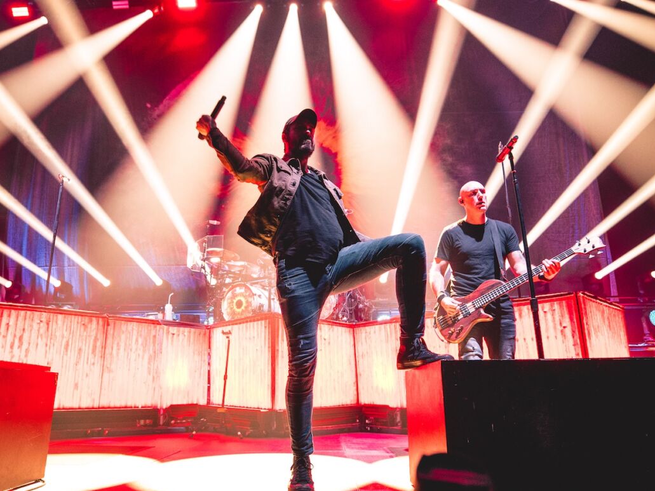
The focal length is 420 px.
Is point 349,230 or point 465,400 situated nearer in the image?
point 465,400

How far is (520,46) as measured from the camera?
982 centimetres

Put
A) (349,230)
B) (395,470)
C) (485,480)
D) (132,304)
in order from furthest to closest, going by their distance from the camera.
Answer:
1. (132,304)
2. (395,470)
3. (349,230)
4. (485,480)

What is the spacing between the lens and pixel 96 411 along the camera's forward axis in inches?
207

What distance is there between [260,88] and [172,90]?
2211mm

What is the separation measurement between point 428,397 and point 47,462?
340 cm

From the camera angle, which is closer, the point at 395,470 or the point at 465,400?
the point at 465,400

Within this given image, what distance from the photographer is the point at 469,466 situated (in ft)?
4.76

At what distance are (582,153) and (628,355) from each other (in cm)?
497

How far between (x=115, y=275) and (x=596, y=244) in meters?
9.83

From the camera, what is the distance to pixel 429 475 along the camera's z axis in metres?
1.59

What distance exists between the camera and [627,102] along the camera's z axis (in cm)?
856

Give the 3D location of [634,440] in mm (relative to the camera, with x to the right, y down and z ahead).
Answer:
(981, 624, 1363)

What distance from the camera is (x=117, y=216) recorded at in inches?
402

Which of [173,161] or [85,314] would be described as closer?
[85,314]

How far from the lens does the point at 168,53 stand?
33.0 ft

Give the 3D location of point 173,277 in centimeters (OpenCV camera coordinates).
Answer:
(-386, 79, 1024)

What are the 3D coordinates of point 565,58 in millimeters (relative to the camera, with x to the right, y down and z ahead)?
(5190, -4109, 9286)

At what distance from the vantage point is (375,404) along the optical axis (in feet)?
18.2

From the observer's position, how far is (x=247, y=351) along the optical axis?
5.52 m

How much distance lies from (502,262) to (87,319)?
511 cm

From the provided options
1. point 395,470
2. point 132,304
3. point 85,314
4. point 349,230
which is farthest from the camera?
point 132,304

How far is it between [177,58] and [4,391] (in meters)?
9.91
